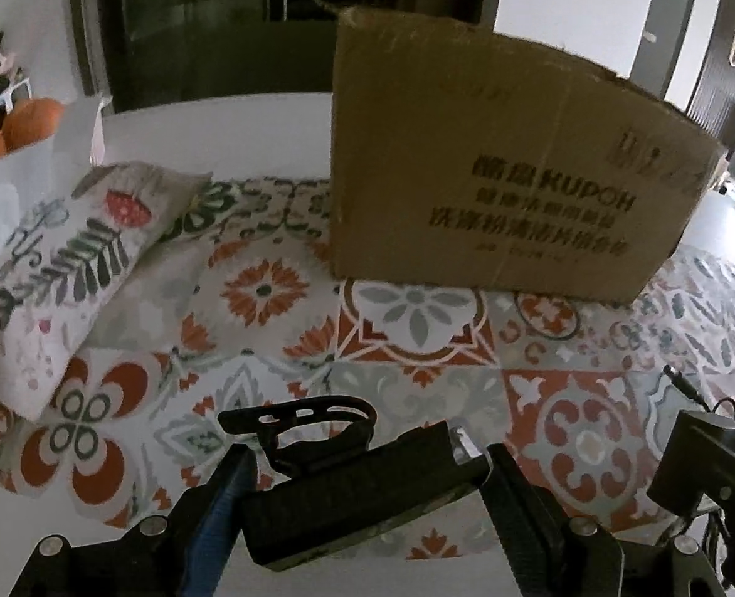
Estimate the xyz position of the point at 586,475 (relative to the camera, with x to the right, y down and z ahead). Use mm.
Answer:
(113, 86, 159)

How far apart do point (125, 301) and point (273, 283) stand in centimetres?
10.2

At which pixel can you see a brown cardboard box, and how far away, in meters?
[503, 175], 0.178 meters

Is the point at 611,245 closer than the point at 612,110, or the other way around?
the point at 612,110

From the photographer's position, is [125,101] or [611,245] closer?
[611,245]

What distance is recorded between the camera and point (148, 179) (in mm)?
232

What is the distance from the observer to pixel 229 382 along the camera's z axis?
182 mm

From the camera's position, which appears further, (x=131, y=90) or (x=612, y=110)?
(x=131, y=90)

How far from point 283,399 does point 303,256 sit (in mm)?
106

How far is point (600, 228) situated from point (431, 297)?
0.114m

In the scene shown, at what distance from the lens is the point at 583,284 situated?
9.19 inches

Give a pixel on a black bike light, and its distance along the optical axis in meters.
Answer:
(359, 496), 0.087 meters

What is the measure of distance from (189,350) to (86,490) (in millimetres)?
95

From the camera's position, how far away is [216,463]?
0.501 feet

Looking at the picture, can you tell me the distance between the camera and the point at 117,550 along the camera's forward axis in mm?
54

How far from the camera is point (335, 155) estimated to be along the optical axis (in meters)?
0.176

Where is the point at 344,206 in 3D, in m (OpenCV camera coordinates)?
(-0.012, -0.048, 0.195)

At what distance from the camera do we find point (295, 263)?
24.8 cm

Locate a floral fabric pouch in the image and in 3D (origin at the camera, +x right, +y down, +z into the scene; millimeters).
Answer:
(57, 275), at (-171, -20, 163)

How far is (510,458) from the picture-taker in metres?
0.094
